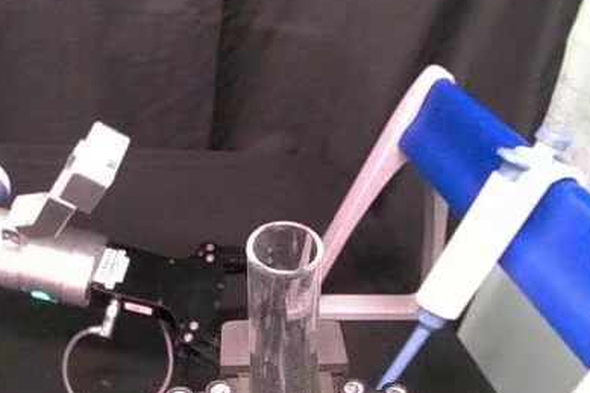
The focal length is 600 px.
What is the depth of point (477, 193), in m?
0.419
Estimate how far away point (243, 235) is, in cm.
72.5
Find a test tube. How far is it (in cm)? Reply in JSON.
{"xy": [285, 252], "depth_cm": 15.7}
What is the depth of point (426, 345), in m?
0.605
